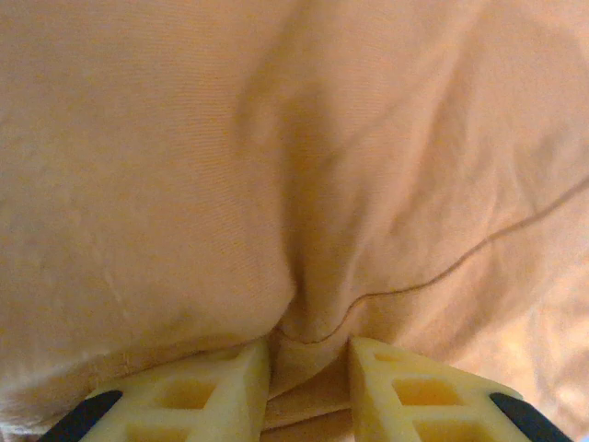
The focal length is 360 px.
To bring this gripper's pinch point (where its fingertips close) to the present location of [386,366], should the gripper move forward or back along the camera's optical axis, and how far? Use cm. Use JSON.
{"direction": "back", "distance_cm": 2.0}

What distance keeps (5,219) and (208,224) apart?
0.04 metres

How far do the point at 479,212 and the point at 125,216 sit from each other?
0.09 meters

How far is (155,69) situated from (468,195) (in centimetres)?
8.3

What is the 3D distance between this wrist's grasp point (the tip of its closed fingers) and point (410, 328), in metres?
0.03

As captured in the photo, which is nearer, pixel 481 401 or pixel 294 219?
pixel 481 401

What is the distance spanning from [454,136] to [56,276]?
0.317 feet

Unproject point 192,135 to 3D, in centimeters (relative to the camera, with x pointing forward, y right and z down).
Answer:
(6.8, -2.0, -1.6)

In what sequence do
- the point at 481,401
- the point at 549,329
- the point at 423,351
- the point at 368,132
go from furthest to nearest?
the point at 549,329 > the point at 423,351 > the point at 368,132 > the point at 481,401

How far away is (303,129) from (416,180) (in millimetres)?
35

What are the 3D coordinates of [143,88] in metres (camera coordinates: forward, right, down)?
(0.067, -0.029, -0.025)

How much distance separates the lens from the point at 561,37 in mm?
113

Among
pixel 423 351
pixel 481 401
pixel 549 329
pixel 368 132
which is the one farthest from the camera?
pixel 549 329

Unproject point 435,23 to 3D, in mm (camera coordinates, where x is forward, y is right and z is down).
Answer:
(91, 35, -50)

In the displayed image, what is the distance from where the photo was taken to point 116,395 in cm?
6.3

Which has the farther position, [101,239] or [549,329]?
[549,329]

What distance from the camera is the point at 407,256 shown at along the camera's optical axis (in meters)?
0.09

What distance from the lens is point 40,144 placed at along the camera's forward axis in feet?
0.21

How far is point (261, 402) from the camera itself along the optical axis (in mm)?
90

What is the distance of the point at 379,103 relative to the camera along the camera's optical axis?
3.20 inches

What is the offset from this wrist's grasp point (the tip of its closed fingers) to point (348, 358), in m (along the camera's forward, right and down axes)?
(0.000, 0.011, 0.000)

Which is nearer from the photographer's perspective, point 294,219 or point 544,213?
point 294,219

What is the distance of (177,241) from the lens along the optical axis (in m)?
0.07

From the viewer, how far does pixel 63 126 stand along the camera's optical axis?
6.3 cm

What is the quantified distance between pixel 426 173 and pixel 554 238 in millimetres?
59

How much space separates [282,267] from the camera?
0.266 ft

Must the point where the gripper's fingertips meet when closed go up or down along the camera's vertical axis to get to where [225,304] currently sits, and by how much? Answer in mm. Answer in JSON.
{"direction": "up", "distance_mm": 18}
